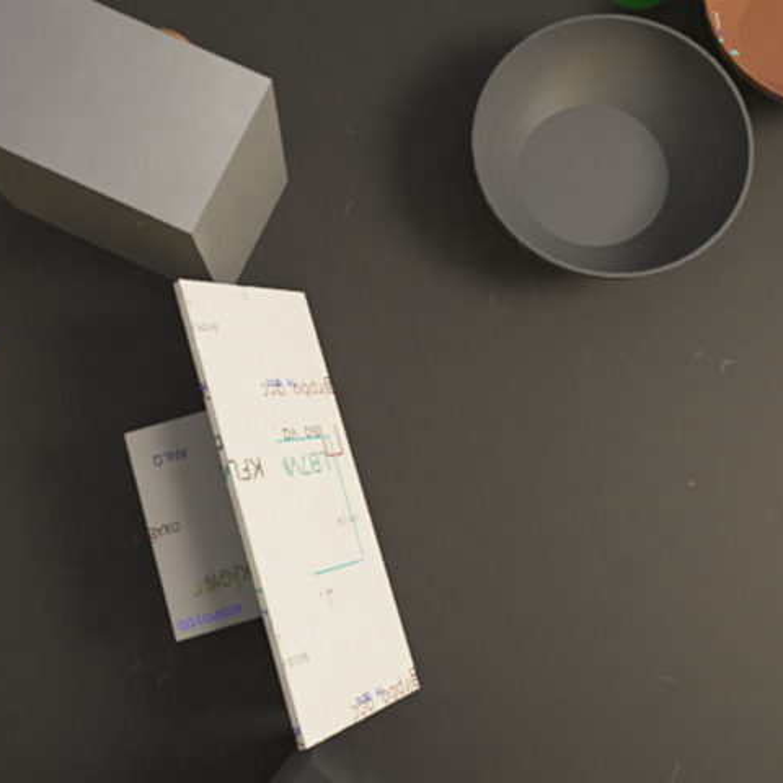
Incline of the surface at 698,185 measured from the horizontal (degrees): 46
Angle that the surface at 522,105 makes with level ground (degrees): 44
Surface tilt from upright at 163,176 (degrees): 90
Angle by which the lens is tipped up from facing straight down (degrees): 11
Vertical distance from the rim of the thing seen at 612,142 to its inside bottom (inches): 1.2
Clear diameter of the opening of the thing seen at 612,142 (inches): 4.3
